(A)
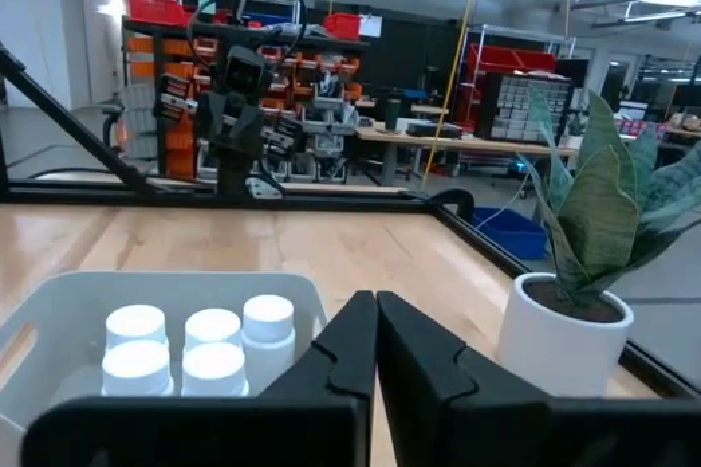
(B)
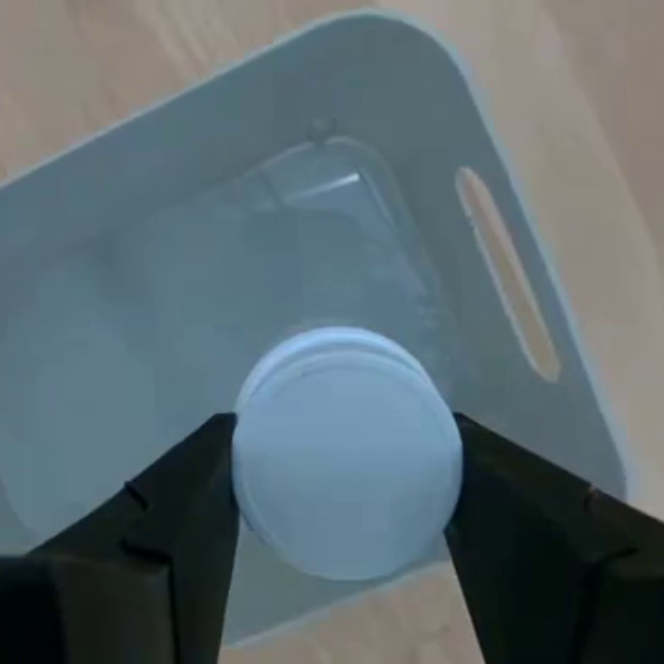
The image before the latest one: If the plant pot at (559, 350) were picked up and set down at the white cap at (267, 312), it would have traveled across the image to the left.
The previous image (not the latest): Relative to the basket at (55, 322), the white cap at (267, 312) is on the right in the image.
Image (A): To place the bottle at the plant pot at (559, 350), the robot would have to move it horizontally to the right in the image.
